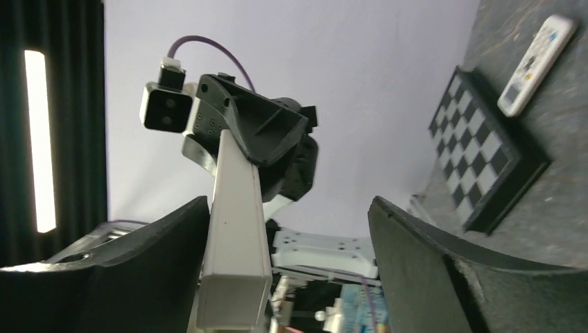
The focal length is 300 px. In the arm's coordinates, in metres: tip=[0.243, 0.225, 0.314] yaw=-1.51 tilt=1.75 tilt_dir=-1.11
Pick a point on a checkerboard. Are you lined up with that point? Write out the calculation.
Checkerboard: pixel (493, 163)
Spot straight below the gripper: (289, 201)
Gap right in the image ≈ 0.160 m
Gap up in the image ≈ 0.267 m
Image right, in the arm's axes = (cos(yaw), sin(yaw)) = (cos(-1.51), sin(-1.51)) = (0.061, -0.998)
Image up, in the arm's axes = (-sin(yaw), cos(yaw)) = (0.998, 0.061)
Move = gap right * image right + gap up * image up = 0.160 * (0.061, -0.998) + 0.267 * (0.998, 0.061) = (0.276, -0.143) m
Goal = tip + move = (0.243, 0.225) + (0.276, -0.143) = (0.519, 0.082) m
Distance to move = sqrt(0.276^2 + (-0.143)^2) = 0.311 m
Lined up (within 0.02 m)? 0.311 >= 0.02, so no
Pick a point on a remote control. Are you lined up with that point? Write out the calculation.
Remote control: pixel (556, 31)
Spot straight below the gripper: (289, 201)
Gap right in the image ≈ 0.307 m
Gap up in the image ≈ 0.164 m
Image right, in the arm's axes = (cos(yaw), sin(yaw)) = (cos(-1.51), sin(-1.51)) = (0.061, -0.998)
Image up, in the arm's axes = (-sin(yaw), cos(yaw)) = (0.998, 0.061)
Move = gap right * image right + gap up * image up = 0.307 * (0.061, -0.998) + 0.164 * (0.998, 0.061) = (0.182, -0.296) m
Goal = tip + move = (0.243, 0.225) + (0.182, -0.296) = (0.425, -0.071) m
Distance to move = sqrt(0.182^2 + (-0.296)^2) = 0.347 m
Lined up (within 0.02 m)? 0.347 >= 0.02, so no
